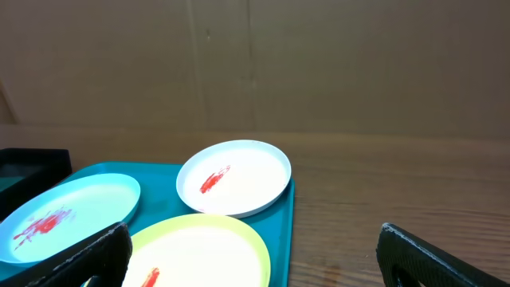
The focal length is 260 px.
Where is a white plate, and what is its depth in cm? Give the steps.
Pixel: (234, 176)
Opposite edges: (177, 178), (289, 178)
Span in the image = 289 - 177 = 112 px
Real span ≈ 18.1 cm
Distance from the camera = focal length × real span / span in the image = 260 × 18.1 / 112 = 42.0 cm
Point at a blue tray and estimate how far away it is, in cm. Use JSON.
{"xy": [162, 206], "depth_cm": 40.2}
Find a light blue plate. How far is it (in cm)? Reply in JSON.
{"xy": [92, 202], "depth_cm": 42.0}
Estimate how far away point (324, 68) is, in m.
0.57
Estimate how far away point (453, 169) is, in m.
0.44
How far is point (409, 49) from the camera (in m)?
0.51
